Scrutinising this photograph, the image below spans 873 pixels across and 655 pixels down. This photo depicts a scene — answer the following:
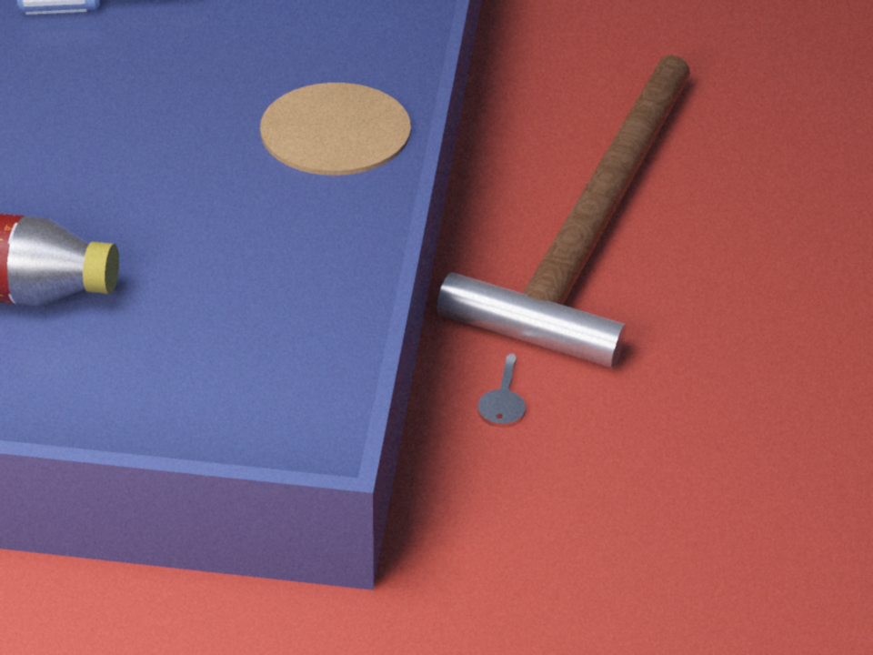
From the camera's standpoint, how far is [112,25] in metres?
1.170

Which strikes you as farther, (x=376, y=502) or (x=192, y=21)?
(x=192, y=21)

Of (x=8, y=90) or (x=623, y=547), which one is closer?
(x=623, y=547)

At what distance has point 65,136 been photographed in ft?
3.494

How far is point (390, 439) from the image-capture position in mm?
807

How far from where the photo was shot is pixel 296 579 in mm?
795

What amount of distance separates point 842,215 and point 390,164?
0.302 metres

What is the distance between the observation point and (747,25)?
3.927ft

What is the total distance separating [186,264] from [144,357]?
8.6cm

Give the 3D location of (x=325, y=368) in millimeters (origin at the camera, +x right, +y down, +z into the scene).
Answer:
(-65, 24, 906)

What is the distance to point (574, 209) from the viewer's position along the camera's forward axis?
989 millimetres

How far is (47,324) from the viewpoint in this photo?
92.7 cm

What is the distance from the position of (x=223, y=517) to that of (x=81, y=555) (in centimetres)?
8.8

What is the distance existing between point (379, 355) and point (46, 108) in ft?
1.117

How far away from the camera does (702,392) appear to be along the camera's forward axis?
35.57 inches

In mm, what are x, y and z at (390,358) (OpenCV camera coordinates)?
(-24, 16, 810)

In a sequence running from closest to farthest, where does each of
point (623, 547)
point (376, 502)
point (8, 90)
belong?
point (376, 502) → point (623, 547) → point (8, 90)
